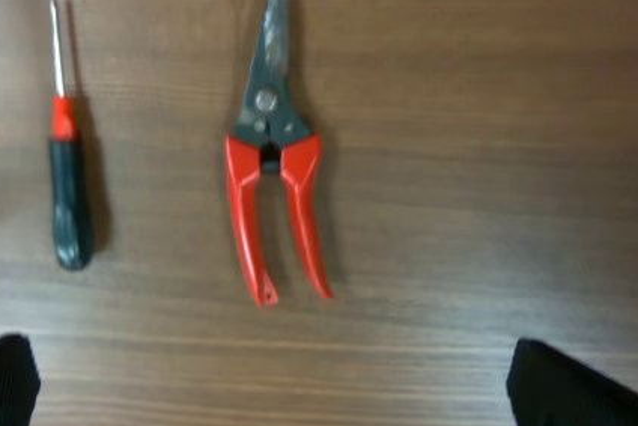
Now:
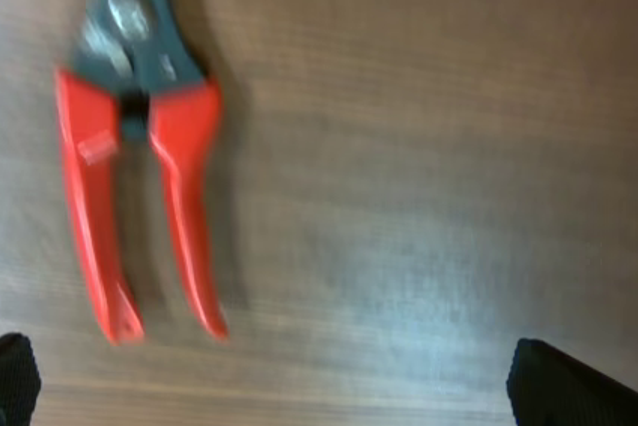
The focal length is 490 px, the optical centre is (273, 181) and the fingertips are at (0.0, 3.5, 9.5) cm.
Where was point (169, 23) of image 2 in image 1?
[287, 102]
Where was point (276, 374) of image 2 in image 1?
[369, 330]
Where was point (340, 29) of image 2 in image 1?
[390, 93]
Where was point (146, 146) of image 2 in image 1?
[278, 178]
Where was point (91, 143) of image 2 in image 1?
[245, 179]
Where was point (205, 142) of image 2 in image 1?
[313, 172]
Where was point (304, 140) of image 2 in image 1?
[373, 164]
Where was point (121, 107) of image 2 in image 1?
[263, 155]
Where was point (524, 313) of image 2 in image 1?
[546, 276]
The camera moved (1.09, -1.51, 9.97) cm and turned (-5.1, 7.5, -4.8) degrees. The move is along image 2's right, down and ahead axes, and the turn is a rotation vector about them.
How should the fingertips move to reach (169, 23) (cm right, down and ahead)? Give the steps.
Same point in image 1: (287, 102)
Lens distortion: small
Corrected for the turn = (287, 102) rotated by (5.1, -7.5, 4.8) degrees = (231, 55)
Disparity in x = 231 − 169 = 62 px
Pixels from centre = 231 − 273 = -42 px
Depth = (focal length × move right − pixels from centre × move ahead) ÷ disparity = (490 × 1.09 − (-42) × 9.97) ÷ 62 = (534.1 − (-418.74)) ÷ 62 = 952.84 ÷ 62 = 15.4 cm
Right of the camera = (x − centre x) × depth ÷ focal length = (169 − 273) × 15.4 ÷ 490 = -3.3 cm
Down from the camera = (y − centre y) × depth ÷ focal length = (23 − 181) × 15.4 ÷ 490 = -5.0 cm
Offset = (right, down, depth) − fingertips = (-3.3, -5.0, 15.4) − (0.0, 3.5, 9.5) = (-3.3, -8.5, 5.9) cm
Would the fingertips close on that exact spot? no
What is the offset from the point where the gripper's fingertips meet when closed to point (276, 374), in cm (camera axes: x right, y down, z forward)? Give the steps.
Same point in image 1: (369, 330)
Lens distortion: small
Corrected for the turn = (369, 330) rotated by (5.1, -7.5, 4.8) degrees = (292, 286)
Disparity in y = 286 − 374 = -88 px
Pixels from centre = 286 − 181 = 105 px
Depth = (focal length × move down − pixels from centre × move ahead) ÷ disparity = (490 × (-1.51) − 105 × 9.97) ÷ (-88) = (-739.9 − 1046.85) ÷ (-88) = -1786.75 ÷ (-88) = 20.3 cm
Right of the camera = (x − centre x) × depth ÷ focal length = (276 − 273) × 20.3 ÷ 490 = 0.1 cm
Down from the camera = (y − centre y) × depth ÷ focal length = (374 − 181) × 20.3 ÷ 490 = 8.0 cm
Offset = (right, down, depth) − fingertips = (0.1, 8.0, 20.3) − (0.0, 3.5, 9.5) = (0.1, 4.5, 10.8) cm
Would the fingertips close on that exact spot? no
